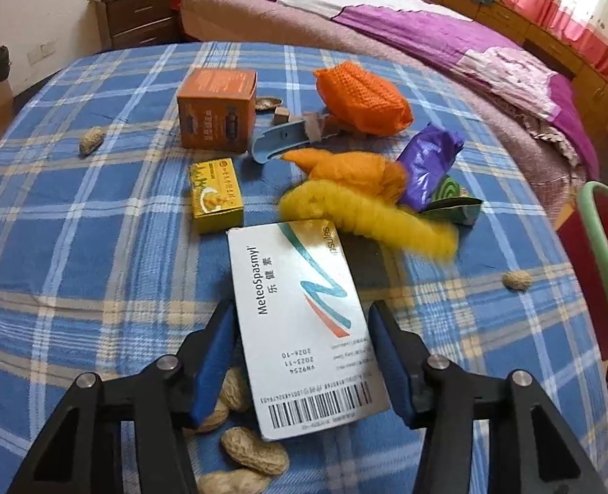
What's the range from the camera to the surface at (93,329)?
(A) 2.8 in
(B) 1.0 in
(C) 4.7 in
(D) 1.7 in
(C) 4.7 in
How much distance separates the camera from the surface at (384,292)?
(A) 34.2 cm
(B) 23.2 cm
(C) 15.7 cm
(C) 15.7 cm
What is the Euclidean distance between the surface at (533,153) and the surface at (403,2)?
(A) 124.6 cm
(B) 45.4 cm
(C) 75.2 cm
(A) 124.6 cm
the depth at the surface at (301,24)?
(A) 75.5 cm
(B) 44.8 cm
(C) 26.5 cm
(A) 75.5 cm
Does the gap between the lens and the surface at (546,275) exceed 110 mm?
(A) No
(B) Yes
(B) Yes
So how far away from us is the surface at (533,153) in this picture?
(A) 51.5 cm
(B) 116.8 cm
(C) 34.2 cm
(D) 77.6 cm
(A) 51.5 cm
